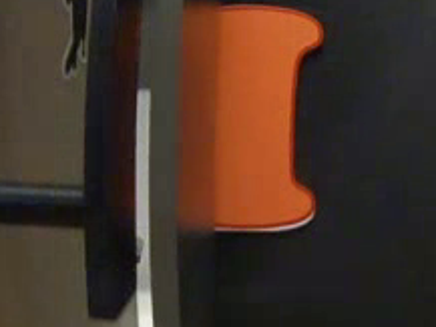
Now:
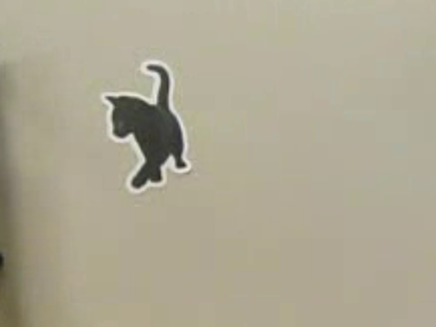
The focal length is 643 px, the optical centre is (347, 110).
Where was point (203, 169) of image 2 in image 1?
out of view
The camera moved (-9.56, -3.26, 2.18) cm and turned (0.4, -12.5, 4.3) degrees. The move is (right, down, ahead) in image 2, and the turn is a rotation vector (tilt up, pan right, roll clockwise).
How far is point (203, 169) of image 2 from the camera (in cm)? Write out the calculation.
In image 1: out of view, so can't triangulate
Depth ~ 25.2 cm
